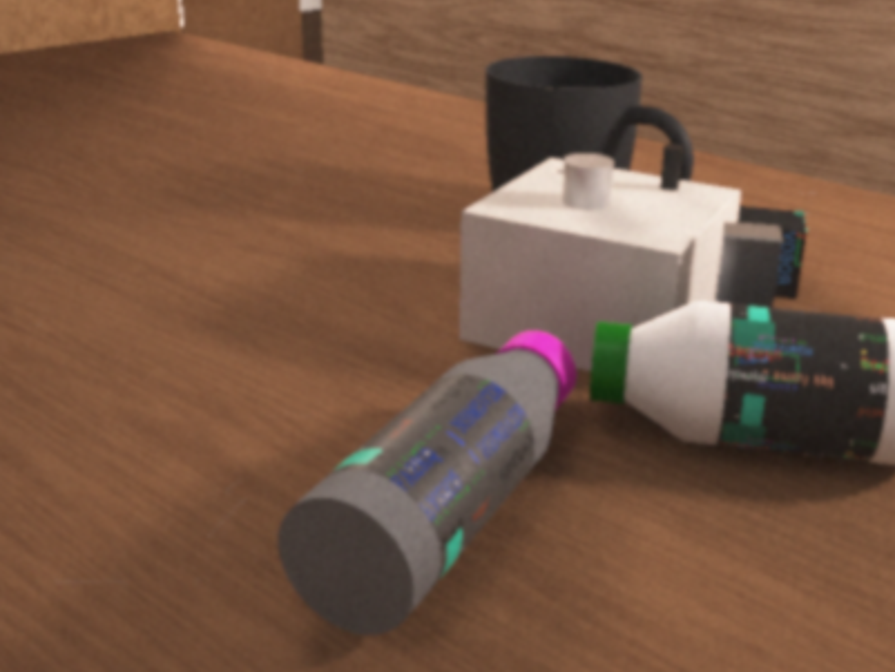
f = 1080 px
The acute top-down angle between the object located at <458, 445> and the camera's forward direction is 28°.
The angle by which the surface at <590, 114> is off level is 89°.
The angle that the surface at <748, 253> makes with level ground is 90°.
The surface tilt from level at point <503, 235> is 90°.
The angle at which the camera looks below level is 26°.
